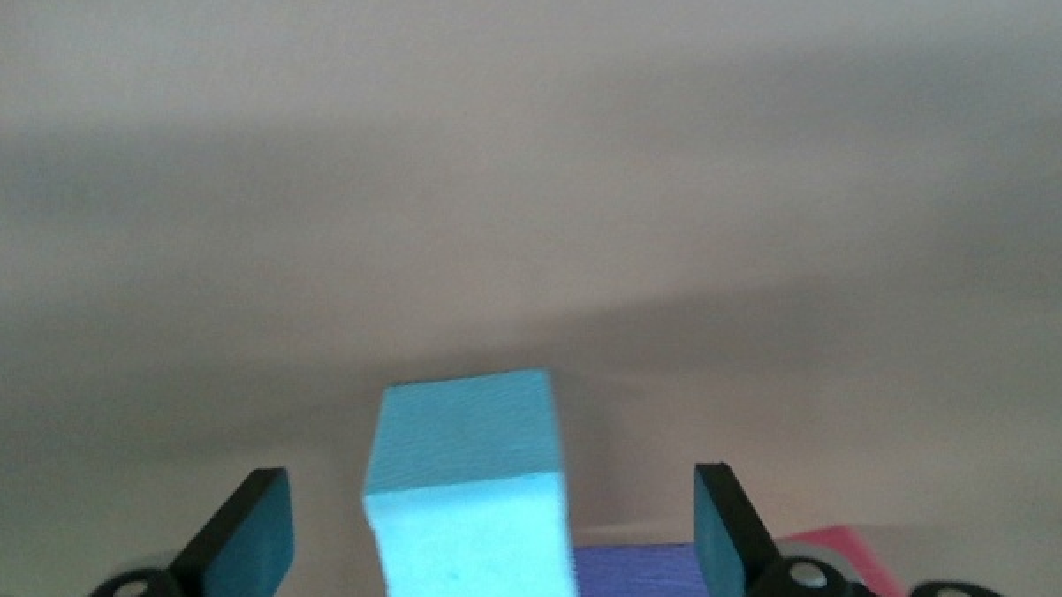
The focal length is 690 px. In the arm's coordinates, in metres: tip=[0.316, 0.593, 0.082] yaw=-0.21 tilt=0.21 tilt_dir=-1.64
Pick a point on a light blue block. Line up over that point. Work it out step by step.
Light blue block: pixel (463, 488)
Going straight down, the gripper lands at: (500, 316)
Gap right in the image ≈ -0.011 m
Gap up in the image ≈ -0.026 m
Image right, in the arm's axes = (cos(yaw), sin(yaw)) = (cos(-0.21), sin(-0.21)) = (0.978, -0.208)
Image up, in the arm's axes = (-sin(yaw), cos(yaw)) = (0.208, 0.978)
Move = gap right × image right + gap up × image up = -0.011 × (0.978, -0.208) + (-0.026) × (0.208, 0.978) = (-0.016, -0.023) m
Target = tip + move = (0.316, 0.593) + (-0.016, -0.023) = (0.300, 0.570) m
Distance to move = √((-0.016)² + (-0.023)²) = 0.028 m
Already lined up (within 0.02 m)? 0.028 ≥ 0.02, so no
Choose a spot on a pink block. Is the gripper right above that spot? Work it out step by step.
Pink block: pixel (842, 539)
Going straight down, the gripper lands at: (500, 316)
Gap right in the image ≈ 0.136 m
Gap up in the image ≈ -0.105 m
Image right, in the arm's axes = (cos(yaw), sin(yaw)) = (cos(-0.21), sin(-0.21)) = (0.978, -0.208)
Image up, in the arm's axes = (-sin(yaw), cos(yaw)) = (0.208, 0.978)
Move = gap right × image right + gap up × image up = 0.136 × (0.978, -0.208) + (-0.105) × (0.208, 0.978) = (0.111, -0.131) m
Target = tip + move = (0.316, 0.593) + (0.111, -0.131) = (0.427, 0.462) m
Distance to move = √(0.111² + (-0.131)²) = 0.172 m
Lined up (within 0.02 m)? 0.172 ≥ 0.02, so no
